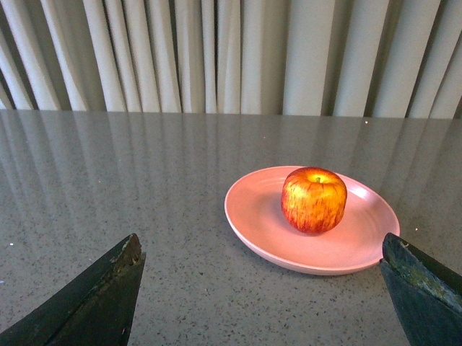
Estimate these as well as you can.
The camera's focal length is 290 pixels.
(1) Does the apple at (314, 200) lie left or right of the jaws?
Solution: right
(2) Along the gripper's pointing direction, would the apple at (314, 200) lie beyond a 0.3m advance? Return a boolean.
Solution: false
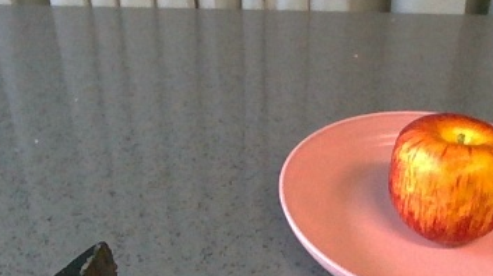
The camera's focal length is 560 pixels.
(3) Does the apple at (454, 177) lie left or right of the jaws?
Solution: right
(4) Along the gripper's pointing direction, would the plate at (333, 195) lie beyond a 0.09m advance? Return a boolean.
Solution: true
